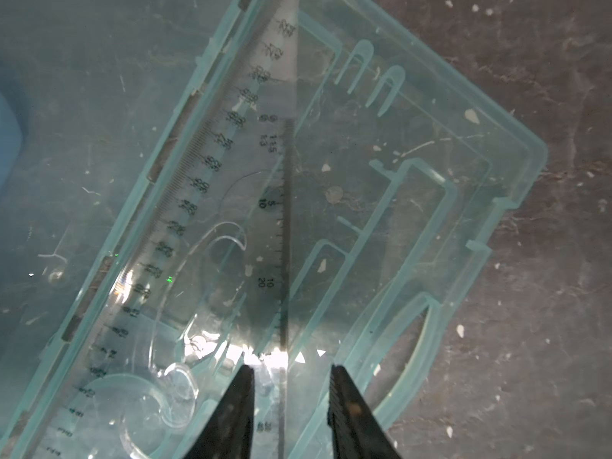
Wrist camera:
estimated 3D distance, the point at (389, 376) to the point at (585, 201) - 0.139 m
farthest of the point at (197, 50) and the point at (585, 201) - the point at (585, 201)
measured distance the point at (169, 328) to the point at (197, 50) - 0.121 m
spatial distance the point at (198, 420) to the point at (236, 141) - 0.132 m
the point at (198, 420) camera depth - 0.130 m
